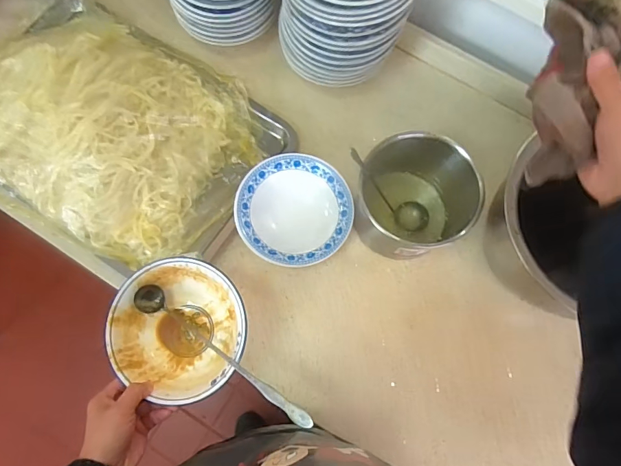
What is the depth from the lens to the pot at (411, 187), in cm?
56.8
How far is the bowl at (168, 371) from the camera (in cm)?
47.4
